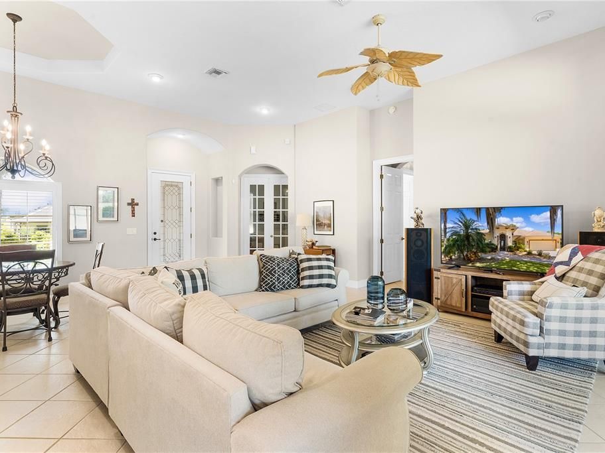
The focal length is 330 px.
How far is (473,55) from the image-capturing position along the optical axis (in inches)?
157

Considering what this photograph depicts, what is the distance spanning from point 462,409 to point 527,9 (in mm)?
3636

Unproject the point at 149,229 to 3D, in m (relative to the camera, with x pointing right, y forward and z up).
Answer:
(-3.09, 6.64, -0.05)

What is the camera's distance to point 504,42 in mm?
3705

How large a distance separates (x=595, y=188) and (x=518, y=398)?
2.63 meters

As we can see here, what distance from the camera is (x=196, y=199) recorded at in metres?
7.41

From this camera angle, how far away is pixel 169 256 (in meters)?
7.06

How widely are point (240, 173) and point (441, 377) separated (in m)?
5.57

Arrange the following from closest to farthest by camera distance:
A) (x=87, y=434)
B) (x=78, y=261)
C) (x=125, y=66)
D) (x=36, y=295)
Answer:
(x=87, y=434), (x=36, y=295), (x=125, y=66), (x=78, y=261)

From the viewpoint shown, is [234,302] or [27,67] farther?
[27,67]

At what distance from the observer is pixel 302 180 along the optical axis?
6.68 m

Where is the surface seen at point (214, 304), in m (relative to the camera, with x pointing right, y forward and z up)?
(-0.40, 1.48, -0.35)

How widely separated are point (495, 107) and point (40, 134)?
6222mm

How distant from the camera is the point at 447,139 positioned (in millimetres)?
4605

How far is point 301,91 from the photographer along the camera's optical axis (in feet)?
16.7

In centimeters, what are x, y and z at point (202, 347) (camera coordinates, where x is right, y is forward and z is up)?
(-38, 127, -47)

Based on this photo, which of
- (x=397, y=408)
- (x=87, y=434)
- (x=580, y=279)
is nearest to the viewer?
(x=397, y=408)

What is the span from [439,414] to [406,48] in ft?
12.3

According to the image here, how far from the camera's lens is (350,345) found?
2.50m

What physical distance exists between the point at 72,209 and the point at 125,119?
1.69 m

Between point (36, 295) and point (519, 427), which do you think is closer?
point (519, 427)

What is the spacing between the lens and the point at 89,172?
16.9 feet

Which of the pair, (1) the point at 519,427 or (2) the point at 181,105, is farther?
(2) the point at 181,105
